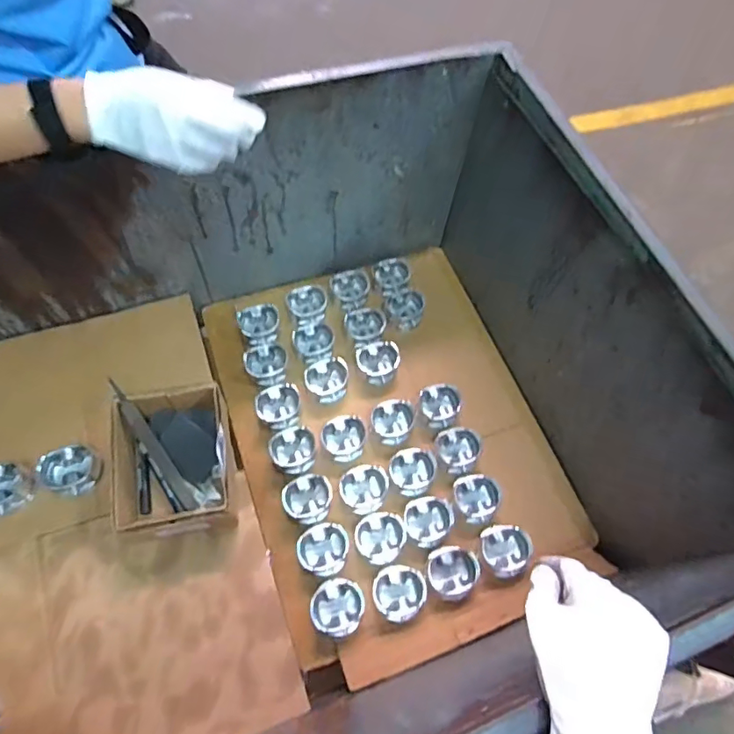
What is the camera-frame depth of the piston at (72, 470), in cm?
74.9
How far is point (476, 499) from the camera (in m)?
0.82
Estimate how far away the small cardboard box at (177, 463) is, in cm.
74.3
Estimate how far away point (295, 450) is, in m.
0.82
